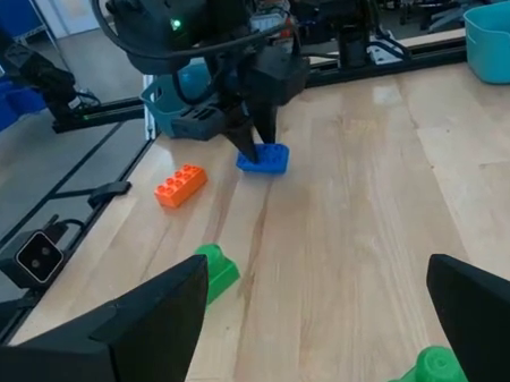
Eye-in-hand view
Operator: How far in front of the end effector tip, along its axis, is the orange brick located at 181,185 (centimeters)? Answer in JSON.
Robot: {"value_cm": 33.0}
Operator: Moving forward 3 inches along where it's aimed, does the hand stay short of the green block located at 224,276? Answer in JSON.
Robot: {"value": true}
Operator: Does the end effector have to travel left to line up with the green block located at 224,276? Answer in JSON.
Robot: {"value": true}
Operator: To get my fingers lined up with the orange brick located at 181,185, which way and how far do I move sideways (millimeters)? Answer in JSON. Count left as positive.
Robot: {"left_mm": 134}
